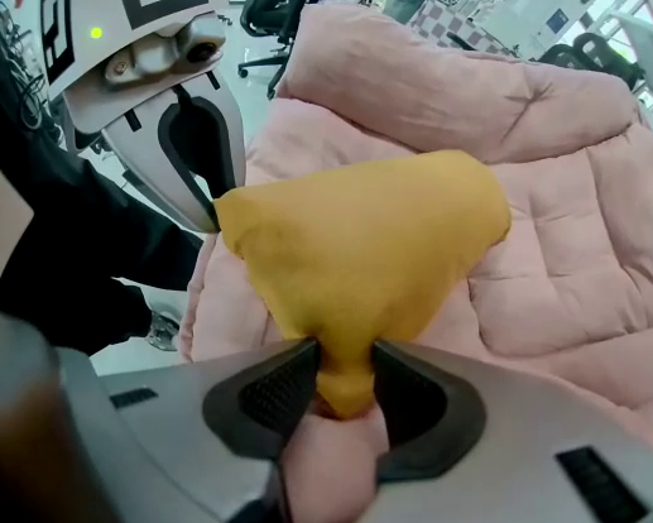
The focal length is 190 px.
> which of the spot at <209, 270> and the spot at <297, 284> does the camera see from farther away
the spot at <209, 270>
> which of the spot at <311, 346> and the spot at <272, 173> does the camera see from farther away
the spot at <272, 173>
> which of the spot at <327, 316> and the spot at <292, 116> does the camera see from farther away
the spot at <292, 116>
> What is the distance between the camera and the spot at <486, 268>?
26.0 cm
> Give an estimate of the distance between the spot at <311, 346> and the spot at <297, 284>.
4.1 cm
